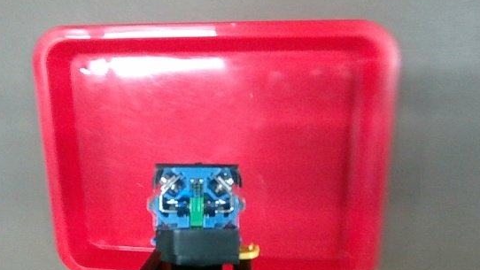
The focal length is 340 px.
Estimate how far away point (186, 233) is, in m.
0.123
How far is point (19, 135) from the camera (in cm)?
37.4
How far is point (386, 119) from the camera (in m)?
0.306
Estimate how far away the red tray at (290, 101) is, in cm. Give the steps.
Actual size ≈ 33.2 cm
Edges: (46, 160), (387, 155)
Apparent size = √((387 - 46)² + (160 - 155)²) = 341 px
Depth = focal length · actual size / apparent size = 340 · 33.2 / 341 = 33.1 cm
